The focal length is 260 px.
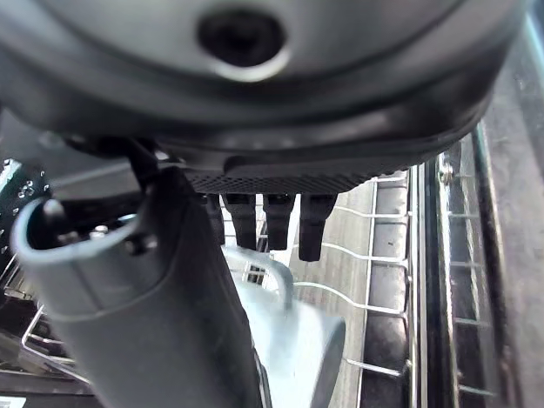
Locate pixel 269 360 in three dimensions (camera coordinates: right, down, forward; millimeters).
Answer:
(-1, 81, 133)

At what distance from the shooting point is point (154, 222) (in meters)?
0.05

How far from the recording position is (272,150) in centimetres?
6.1

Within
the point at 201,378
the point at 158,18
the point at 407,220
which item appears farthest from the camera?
the point at 407,220

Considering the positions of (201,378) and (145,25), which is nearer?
(145,25)

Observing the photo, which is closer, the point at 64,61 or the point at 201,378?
the point at 64,61

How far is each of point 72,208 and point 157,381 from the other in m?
0.04

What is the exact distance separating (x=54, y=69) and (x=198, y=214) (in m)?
0.04

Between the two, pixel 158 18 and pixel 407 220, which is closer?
pixel 158 18

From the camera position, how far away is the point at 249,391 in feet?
0.26

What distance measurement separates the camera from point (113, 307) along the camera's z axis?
0.05 meters

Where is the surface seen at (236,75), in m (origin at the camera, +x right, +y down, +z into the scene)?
(-0.006, -0.022, 0.046)

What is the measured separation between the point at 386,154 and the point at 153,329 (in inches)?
2.61

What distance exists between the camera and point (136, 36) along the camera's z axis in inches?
1.62

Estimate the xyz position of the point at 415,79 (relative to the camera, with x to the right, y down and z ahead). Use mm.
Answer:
(27, -23, 50)

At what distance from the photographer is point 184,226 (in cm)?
6.0

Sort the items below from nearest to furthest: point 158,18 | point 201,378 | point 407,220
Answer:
point 158,18 → point 201,378 → point 407,220

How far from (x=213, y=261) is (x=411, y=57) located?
6.0 centimetres

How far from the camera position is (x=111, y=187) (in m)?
0.05

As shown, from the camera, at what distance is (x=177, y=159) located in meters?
0.06

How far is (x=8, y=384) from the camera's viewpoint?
22.5 cm

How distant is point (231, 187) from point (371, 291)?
0.15m

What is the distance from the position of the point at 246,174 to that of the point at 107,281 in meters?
0.04
